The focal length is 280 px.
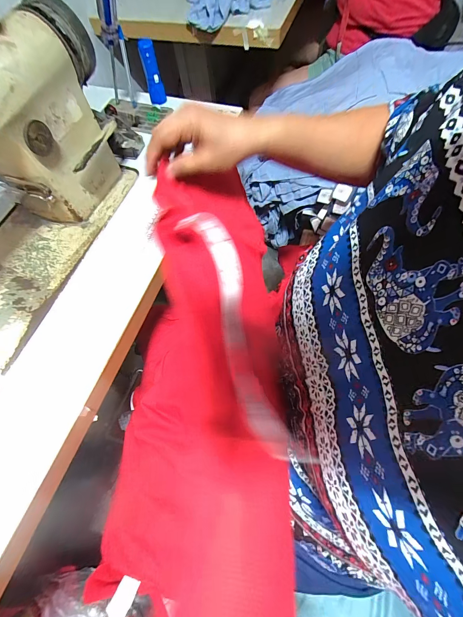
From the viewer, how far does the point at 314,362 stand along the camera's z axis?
242 millimetres

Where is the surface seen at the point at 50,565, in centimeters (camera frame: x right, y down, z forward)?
(-49.6, 70.7, 75.4)

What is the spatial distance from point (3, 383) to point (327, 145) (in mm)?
494

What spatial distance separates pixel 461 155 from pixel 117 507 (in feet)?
1.878

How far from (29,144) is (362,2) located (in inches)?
35.65

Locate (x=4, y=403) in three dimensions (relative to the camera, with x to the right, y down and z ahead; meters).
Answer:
(-0.280, 0.118, 0.344)

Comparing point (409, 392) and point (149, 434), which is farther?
point (149, 434)

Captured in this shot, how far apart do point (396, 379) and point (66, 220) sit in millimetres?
505

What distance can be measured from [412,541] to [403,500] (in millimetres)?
21

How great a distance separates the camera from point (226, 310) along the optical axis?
251 millimetres

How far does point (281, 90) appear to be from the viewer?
2.721ft

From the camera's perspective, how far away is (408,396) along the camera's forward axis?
7.29 inches

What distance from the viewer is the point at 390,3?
0.720 meters

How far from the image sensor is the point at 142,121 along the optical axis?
56.8 centimetres

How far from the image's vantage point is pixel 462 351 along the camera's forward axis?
0.169 meters

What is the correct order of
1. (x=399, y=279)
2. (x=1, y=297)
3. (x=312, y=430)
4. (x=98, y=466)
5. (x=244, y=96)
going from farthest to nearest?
(x=244, y=96), (x=98, y=466), (x=1, y=297), (x=312, y=430), (x=399, y=279)

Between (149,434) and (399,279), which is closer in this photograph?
(399,279)

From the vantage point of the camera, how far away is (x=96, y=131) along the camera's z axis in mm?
438

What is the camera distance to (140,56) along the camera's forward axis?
0.520m

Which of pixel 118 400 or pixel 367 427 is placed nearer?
pixel 367 427

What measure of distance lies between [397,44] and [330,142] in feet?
1.980

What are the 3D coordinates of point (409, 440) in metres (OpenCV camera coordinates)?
(0.105, 0.079, 0.165)

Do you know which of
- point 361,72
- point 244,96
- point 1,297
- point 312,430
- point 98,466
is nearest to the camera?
point 312,430
